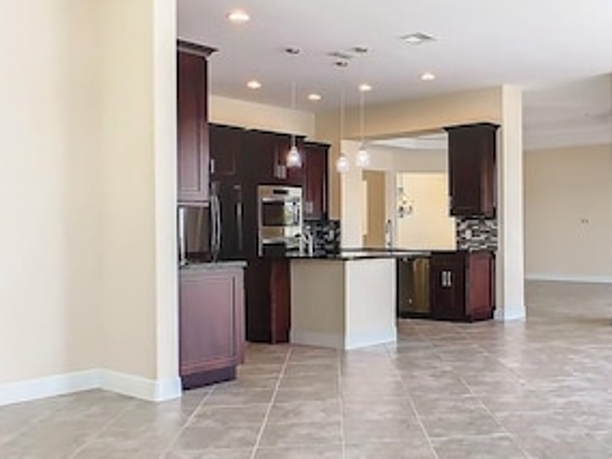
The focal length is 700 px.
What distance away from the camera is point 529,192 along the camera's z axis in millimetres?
14315

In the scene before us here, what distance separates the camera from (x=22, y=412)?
4.83 metres

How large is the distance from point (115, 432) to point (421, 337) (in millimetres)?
3988

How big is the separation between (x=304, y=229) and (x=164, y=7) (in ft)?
17.4

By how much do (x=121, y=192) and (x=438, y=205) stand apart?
37.1 feet

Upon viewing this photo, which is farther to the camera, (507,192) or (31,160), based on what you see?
(507,192)

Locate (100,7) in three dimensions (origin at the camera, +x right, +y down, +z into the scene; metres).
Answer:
(-1.46, -1.63, 5.47)

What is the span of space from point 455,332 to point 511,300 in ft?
4.30

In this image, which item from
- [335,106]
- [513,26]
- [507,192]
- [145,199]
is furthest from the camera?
[335,106]

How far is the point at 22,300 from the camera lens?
517cm

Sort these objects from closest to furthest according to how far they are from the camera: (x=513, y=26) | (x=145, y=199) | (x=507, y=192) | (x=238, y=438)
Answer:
1. (x=238, y=438)
2. (x=145, y=199)
3. (x=513, y=26)
4. (x=507, y=192)

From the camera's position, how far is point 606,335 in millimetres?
7195

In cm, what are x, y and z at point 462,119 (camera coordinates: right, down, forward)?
(211, -146, 907)

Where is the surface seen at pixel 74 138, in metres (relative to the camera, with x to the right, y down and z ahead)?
(-1.62, -0.65, 5.39)

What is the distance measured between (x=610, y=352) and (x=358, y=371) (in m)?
2.47

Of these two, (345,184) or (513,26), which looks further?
(345,184)

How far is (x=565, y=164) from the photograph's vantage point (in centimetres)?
1377

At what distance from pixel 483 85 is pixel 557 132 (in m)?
4.71

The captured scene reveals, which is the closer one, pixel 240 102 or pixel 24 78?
pixel 24 78

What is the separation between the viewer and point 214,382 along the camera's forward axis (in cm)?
544

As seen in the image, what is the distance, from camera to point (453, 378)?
5393 mm

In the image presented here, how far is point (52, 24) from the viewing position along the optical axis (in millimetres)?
5312

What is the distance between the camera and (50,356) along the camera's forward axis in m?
5.29
